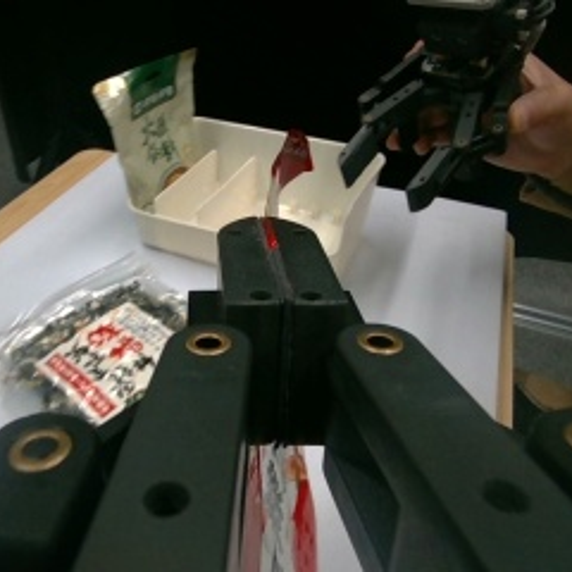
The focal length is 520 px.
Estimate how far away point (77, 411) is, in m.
0.372
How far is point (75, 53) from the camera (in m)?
1.309
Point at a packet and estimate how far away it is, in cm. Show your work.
Location: (146, 96)
Opposite edges: (141, 65), (180, 175)
Size in the image = sqrt((180 - 141)^2 + (175 - 65)^2) = 117 px
True size ≈ 12.1 cm
Depth = focal length * true size / size in the image = 520 * 12.1 / 117 = 53.8 cm
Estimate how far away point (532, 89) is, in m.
0.347
